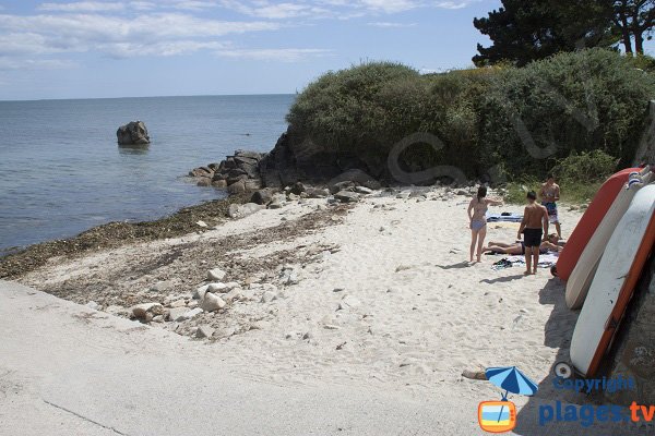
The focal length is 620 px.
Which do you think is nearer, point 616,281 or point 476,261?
point 616,281

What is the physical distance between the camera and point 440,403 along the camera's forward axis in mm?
6277

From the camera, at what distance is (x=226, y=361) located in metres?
8.06

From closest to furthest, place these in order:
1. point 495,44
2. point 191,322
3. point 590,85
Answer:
point 191,322, point 590,85, point 495,44

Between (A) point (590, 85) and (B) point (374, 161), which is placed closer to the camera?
(A) point (590, 85)

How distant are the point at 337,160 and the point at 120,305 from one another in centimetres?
1462

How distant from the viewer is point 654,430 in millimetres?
5453

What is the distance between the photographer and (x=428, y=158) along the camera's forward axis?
2262cm

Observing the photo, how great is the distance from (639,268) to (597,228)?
213cm

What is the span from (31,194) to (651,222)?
92.4ft

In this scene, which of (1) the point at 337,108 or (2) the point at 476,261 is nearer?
(2) the point at 476,261

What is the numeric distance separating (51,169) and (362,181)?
23.9m

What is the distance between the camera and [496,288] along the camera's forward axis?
951 centimetres

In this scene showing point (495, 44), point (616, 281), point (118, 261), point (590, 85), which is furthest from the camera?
point (495, 44)

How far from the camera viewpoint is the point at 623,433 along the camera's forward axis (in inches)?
216

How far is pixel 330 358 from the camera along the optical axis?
789 cm

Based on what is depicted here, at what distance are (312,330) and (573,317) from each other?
3.50 meters

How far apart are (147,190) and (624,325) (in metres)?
26.1

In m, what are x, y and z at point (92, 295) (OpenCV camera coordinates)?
(-4.70, 1.56, 12.36)

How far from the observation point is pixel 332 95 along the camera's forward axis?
986 inches

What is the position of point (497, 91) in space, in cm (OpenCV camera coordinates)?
(594, -445, 2167)

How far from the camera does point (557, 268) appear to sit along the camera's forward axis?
30.6 ft

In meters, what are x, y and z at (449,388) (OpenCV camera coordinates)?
(1.31, 1.84, 6.66)
